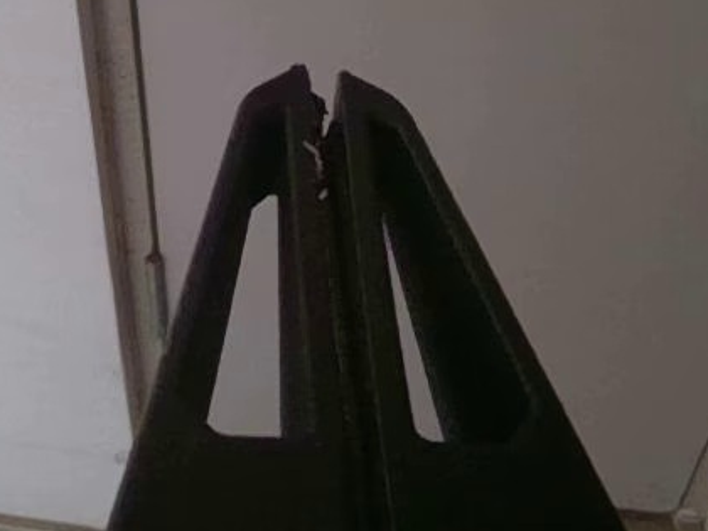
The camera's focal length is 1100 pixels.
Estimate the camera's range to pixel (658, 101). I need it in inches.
Close to 31.3 inches.
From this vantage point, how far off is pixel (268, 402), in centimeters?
That's 102.7 centimeters.
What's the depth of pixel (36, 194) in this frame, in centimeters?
It's 86.9 centimeters away.
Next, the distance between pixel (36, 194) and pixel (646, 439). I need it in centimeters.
approx 60.0 centimeters
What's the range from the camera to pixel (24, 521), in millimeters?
I'd estimate 1239 millimeters.
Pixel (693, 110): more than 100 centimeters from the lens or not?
no
